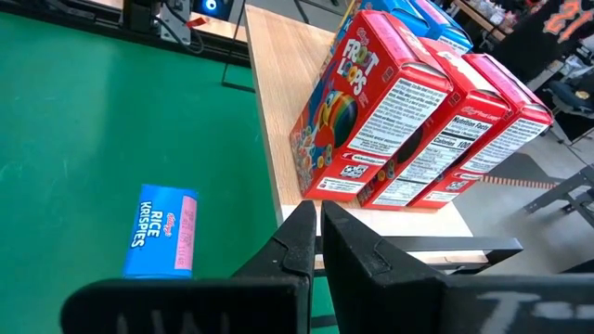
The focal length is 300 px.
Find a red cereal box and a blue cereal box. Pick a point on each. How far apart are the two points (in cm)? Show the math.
Red cereal box: pixel (524, 122), depth ≈ 20.5 cm
Blue cereal box: pixel (160, 255), depth ≈ 18.8 cm
Offset in the image plane ≈ 25.7 cm
Depth offset = 20.5 − 18.8 = 1.7 cm
Distance = √(offset in the image plane² + depth offset²) = √(25.7² + 1.7²) = 25.8 cm
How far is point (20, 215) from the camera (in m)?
0.281
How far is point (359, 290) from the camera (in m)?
0.064
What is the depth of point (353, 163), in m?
0.206
